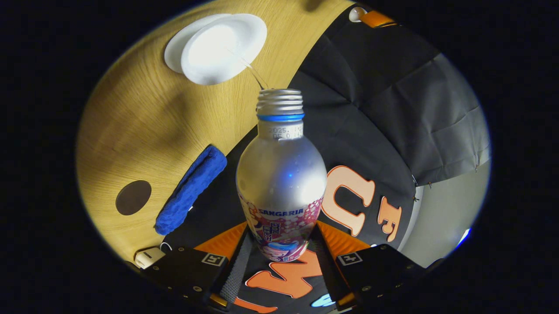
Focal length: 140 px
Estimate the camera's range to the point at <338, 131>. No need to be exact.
56 centimeters
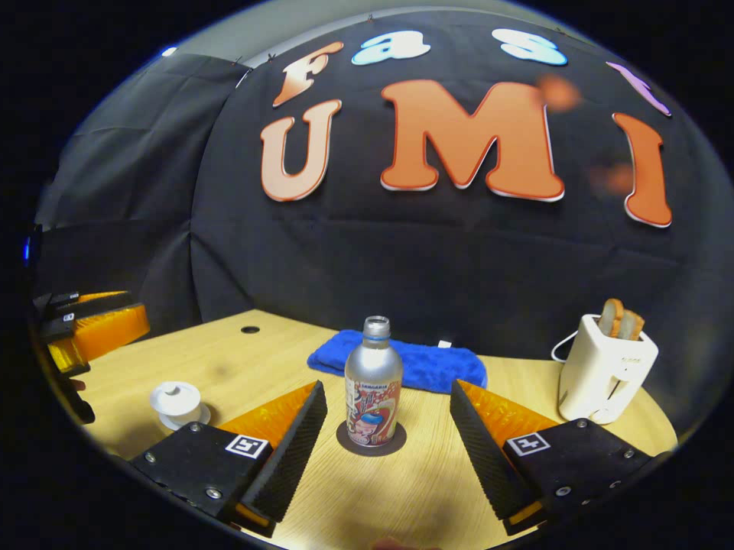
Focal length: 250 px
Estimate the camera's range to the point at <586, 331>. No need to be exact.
22 centimeters
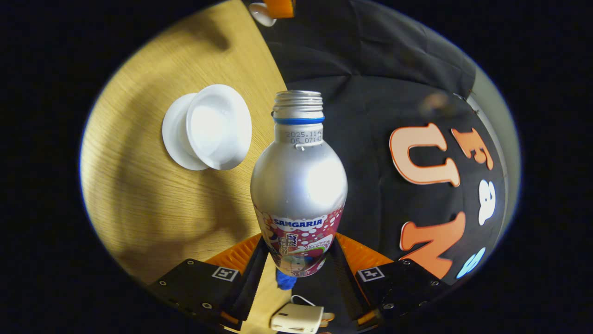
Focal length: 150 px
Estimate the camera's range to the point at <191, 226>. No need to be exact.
14 centimeters
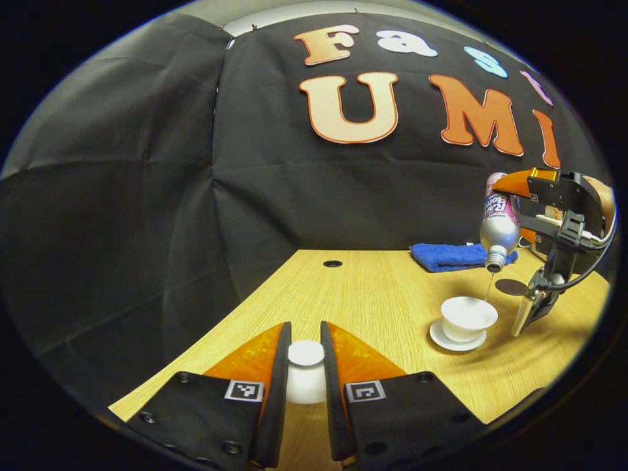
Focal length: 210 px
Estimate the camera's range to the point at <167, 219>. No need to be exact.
45 centimeters
